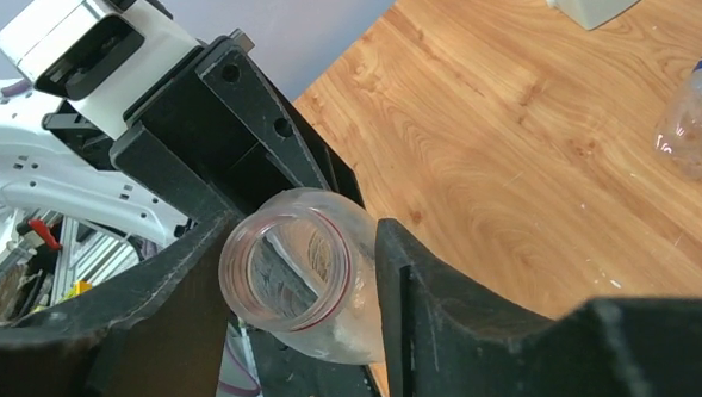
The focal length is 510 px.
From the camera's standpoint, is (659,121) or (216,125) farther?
(659,121)

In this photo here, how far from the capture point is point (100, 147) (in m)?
0.348

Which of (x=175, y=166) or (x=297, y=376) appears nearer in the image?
(x=175, y=166)

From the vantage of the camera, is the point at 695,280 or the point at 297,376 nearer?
the point at 695,280

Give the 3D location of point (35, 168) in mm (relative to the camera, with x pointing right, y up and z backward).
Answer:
(-304, 29, -474)

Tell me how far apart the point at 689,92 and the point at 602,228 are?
4.59 inches

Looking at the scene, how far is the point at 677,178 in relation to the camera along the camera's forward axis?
1.296 ft

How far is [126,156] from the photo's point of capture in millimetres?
210

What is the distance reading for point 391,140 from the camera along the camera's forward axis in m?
0.613

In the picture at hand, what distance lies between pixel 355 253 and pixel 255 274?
28 millimetres

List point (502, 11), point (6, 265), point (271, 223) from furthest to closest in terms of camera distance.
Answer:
point (6, 265), point (502, 11), point (271, 223)

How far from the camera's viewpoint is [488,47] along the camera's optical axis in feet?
1.921

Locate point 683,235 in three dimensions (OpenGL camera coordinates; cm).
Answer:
(23.6, -2.5, -37.6)

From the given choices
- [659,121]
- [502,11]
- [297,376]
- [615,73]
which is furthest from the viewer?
[502,11]

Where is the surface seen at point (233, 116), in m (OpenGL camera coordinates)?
(-0.053, 0.037, -0.223)

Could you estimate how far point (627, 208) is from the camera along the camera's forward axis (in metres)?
0.408

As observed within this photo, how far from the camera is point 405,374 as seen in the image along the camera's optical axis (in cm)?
9.5

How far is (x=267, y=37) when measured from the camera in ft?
2.439

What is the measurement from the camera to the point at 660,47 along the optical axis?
45.1 cm

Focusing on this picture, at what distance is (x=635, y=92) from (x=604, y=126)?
0.040 metres

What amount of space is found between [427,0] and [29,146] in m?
0.534

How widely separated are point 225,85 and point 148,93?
3.6 centimetres

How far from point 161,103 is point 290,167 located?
0.062 meters
